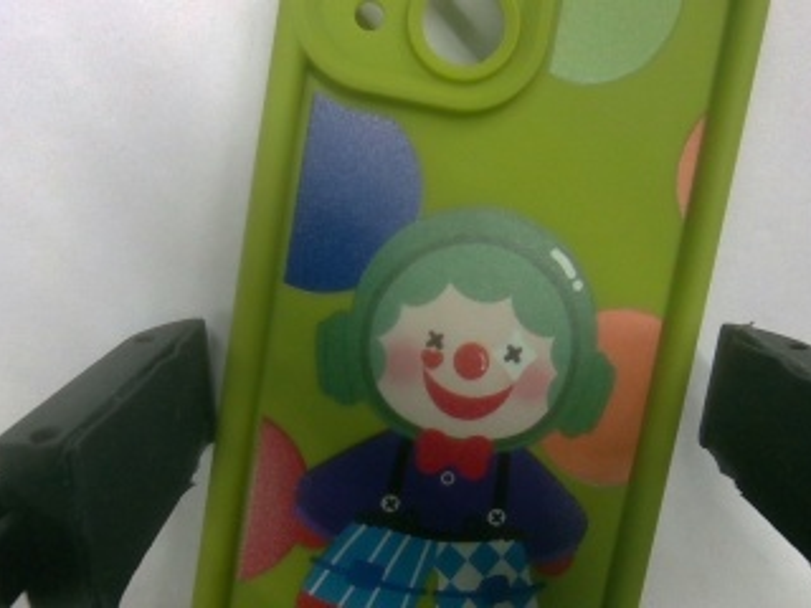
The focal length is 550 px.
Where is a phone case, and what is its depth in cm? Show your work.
Location: (492, 183)
Endpoints: (243, 267), (694, 335)
Size in the image = sqrt((694 - 243)**2 + (335 - 267)**2) = 456 px
Physical size ~ 7.6 cm
Depth = focal length * physical size / size in the image = 550 * 7.6 / 456 = 9.2 cm
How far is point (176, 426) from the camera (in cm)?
7.4
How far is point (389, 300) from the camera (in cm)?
8.9
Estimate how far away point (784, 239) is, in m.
0.11
